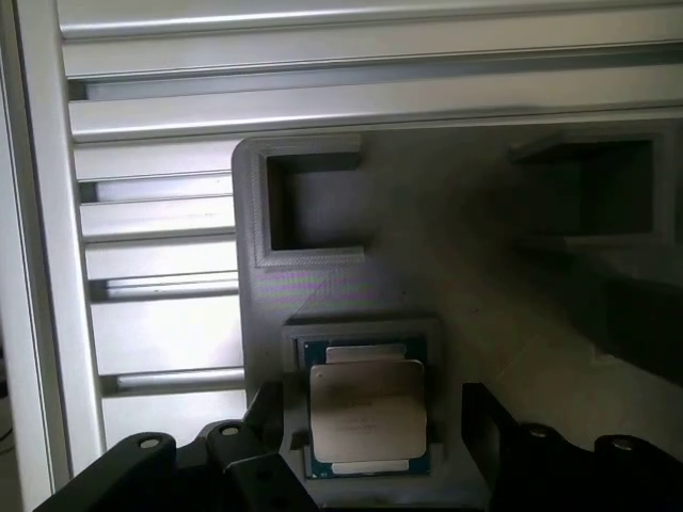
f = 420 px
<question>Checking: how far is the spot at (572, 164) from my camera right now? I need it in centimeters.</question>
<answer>15.7 cm</answer>
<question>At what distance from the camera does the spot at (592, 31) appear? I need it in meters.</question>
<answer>0.160 m</answer>
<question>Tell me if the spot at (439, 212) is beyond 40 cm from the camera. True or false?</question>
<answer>false</answer>
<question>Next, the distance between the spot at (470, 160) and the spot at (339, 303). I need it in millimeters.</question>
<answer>73 mm</answer>
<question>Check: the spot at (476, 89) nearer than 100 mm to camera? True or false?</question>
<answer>false</answer>
